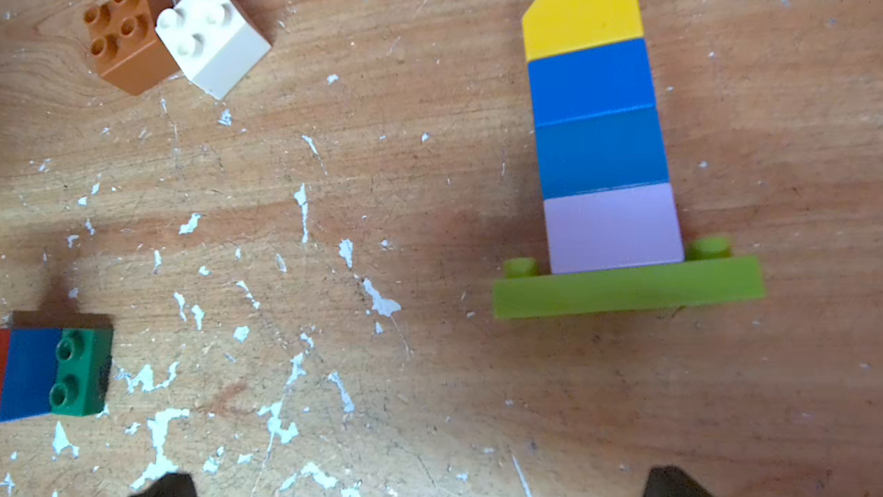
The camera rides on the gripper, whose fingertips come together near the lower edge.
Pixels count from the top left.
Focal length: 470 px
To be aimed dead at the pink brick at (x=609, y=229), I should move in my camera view up.
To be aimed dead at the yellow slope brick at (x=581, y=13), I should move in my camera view up.
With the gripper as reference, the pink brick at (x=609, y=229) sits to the right.
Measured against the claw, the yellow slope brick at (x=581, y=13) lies right.
